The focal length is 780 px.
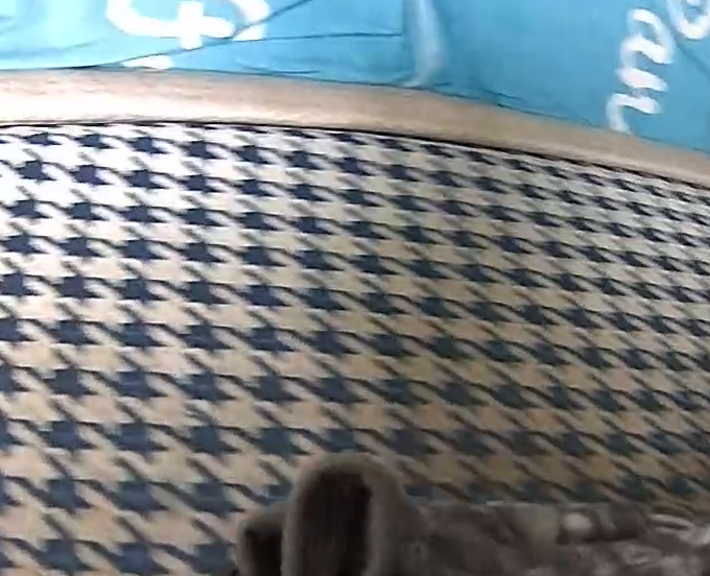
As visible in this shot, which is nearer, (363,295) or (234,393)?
(234,393)

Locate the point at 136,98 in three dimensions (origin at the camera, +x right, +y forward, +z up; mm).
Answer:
(-105, 363, 95)

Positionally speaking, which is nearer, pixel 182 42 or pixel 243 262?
pixel 243 262

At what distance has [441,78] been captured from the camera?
0.427m

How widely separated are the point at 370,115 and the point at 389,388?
0.562 ft

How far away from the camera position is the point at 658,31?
17.75 inches

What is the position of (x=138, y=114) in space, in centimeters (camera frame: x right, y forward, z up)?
(-10.3, 36.1, 8.6)

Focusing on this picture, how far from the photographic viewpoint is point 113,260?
0.299m

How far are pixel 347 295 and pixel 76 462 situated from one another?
5.11 inches

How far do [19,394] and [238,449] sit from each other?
0.079 m

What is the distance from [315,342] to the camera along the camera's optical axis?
297 millimetres

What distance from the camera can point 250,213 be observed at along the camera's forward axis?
337mm

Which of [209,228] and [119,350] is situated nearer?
[119,350]

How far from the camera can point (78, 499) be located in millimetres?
230

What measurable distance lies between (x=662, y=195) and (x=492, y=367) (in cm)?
21.1

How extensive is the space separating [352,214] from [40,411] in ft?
0.550

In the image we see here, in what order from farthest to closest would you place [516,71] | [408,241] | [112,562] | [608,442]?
[516,71] → [408,241] → [608,442] → [112,562]

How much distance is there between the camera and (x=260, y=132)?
0.374 m

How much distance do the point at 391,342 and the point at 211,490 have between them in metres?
0.098

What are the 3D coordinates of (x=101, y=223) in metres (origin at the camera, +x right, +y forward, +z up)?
(-0.104, 0.311, 0.028)

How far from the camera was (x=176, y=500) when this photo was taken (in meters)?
0.240

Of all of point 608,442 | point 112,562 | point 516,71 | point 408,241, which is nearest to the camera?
point 112,562

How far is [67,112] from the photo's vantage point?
34.8 cm
